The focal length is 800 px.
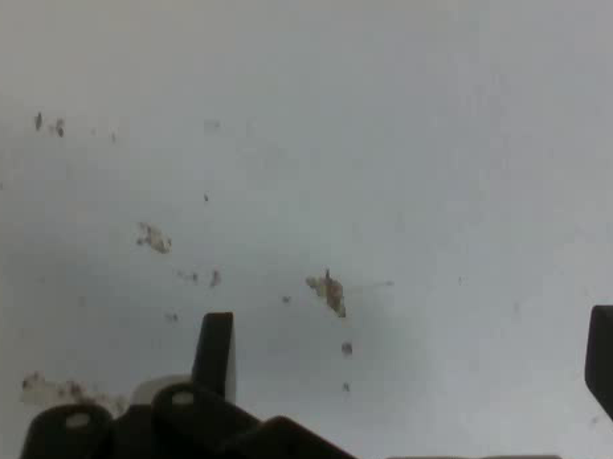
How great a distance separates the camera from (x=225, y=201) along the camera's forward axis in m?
0.31

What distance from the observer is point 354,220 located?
12.35 inches

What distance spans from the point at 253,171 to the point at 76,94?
78 millimetres

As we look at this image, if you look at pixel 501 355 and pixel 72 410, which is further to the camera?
pixel 501 355

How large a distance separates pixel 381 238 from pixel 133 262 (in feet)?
0.32

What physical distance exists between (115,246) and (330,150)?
92 mm

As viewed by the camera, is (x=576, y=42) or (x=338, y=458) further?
(x=576, y=42)

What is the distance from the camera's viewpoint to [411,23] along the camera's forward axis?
0.33 m

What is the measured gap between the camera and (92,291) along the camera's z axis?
0.31 m

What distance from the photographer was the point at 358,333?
30.7cm

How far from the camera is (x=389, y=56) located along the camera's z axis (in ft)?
1.07

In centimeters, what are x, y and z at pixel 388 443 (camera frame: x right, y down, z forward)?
(3.1, 8.0, 30.0)

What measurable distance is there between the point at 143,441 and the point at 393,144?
208 mm

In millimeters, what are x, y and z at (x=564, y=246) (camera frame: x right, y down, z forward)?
(99, 7, 314)

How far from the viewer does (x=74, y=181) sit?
0.31 meters

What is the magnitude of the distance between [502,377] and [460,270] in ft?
0.14

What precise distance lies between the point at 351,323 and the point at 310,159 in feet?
0.22

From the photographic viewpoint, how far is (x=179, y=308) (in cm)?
30.7

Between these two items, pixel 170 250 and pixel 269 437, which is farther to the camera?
pixel 170 250

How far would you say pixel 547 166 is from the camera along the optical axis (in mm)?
319

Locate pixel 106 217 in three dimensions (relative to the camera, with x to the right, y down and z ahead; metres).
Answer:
(-0.078, -0.005, 0.312)
